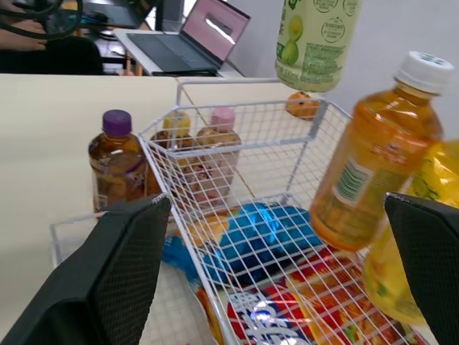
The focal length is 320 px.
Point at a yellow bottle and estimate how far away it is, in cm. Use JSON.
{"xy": [391, 132], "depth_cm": 19.7}
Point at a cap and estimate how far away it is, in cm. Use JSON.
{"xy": [423, 71], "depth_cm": 18.1}
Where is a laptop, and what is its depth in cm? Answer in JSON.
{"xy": [214, 27], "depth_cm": 112.3}
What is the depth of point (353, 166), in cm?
21.7
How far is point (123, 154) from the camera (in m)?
0.329
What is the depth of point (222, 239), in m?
0.297
